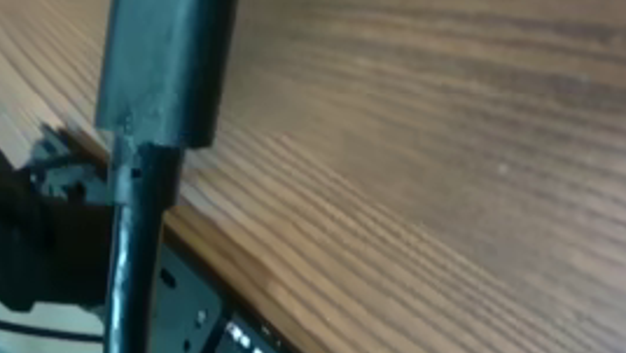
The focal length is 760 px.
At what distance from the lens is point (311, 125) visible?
40.6cm

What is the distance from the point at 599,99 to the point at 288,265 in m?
0.160

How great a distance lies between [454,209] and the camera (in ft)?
1.137

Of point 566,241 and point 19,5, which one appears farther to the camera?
point 19,5

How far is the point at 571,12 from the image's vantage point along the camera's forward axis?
0.332 metres

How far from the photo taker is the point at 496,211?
33.4cm

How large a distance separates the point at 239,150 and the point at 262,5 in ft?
0.279

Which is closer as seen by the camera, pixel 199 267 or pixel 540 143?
pixel 540 143

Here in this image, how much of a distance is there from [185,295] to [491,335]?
16.0 cm

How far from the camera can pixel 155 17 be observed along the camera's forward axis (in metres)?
0.079

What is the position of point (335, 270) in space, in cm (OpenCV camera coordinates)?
(0.9, 4.5, 37.8)

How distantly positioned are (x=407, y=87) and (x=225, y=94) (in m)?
0.122

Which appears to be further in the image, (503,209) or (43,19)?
(43,19)

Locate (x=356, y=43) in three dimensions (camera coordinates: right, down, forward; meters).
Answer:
(0.019, -0.066, 0.397)

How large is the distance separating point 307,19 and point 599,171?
0.174 m

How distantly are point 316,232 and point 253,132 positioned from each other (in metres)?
0.075

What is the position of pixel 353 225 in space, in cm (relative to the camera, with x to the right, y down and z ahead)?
(1.7, 2.4, 37.7)

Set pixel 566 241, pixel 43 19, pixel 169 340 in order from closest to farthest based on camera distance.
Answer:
pixel 566 241, pixel 169 340, pixel 43 19

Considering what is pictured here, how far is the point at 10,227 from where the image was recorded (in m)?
0.344

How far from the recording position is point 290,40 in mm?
425

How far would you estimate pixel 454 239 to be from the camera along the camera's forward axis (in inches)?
13.52

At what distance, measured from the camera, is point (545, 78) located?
0.333 metres

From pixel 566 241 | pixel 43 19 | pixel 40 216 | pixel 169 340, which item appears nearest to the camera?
pixel 566 241
